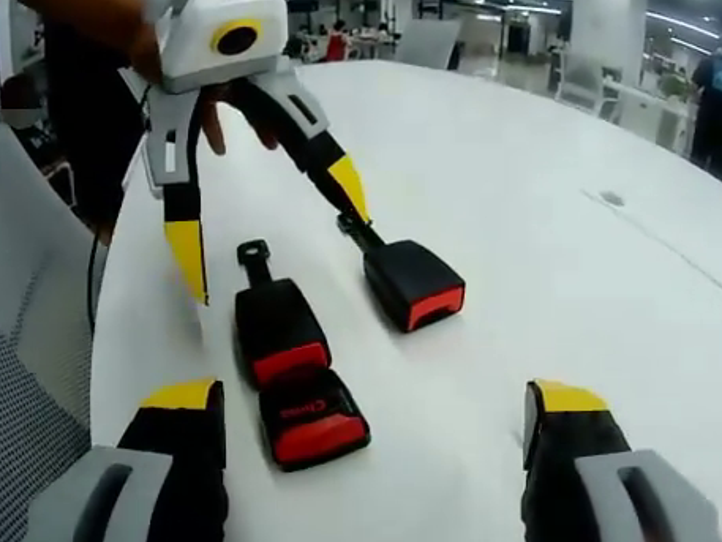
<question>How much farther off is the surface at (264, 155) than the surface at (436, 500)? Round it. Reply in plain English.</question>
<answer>About 0.35 m.</answer>
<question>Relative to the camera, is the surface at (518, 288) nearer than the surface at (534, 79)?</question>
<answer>Yes</answer>
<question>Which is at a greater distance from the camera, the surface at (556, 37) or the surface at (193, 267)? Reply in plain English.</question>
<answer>The surface at (556, 37) is further.</answer>
